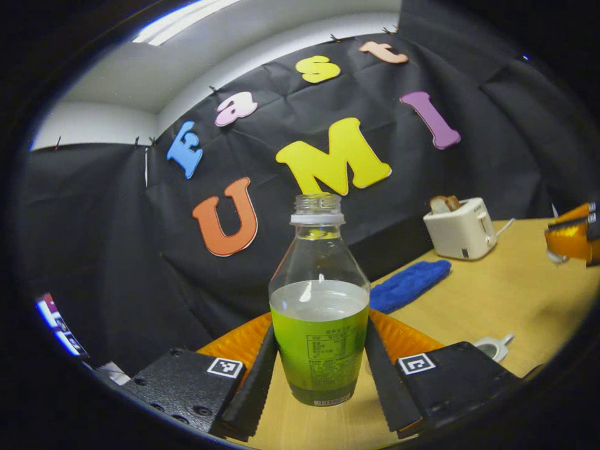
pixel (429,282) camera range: 0.387 meters
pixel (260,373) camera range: 0.063 meters
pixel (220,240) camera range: 0.714 meters
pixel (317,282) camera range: 0.089 meters
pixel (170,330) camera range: 0.553 meters
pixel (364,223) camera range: 0.600 meters
